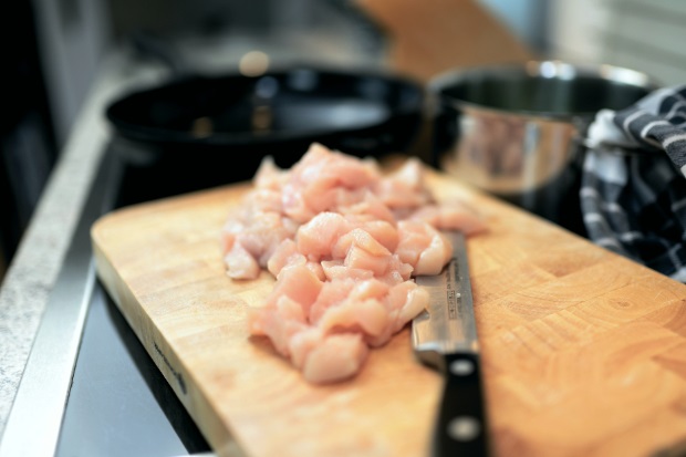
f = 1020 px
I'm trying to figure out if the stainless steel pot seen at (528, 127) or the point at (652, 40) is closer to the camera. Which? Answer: the stainless steel pot seen at (528, 127)
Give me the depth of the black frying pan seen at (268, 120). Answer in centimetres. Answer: 98.2 centimetres
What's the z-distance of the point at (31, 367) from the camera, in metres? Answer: 0.656 metres
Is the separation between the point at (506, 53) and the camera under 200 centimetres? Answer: yep
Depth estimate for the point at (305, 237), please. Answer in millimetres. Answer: 684 millimetres
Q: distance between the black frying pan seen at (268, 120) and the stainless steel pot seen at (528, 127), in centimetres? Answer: 30.8 centimetres
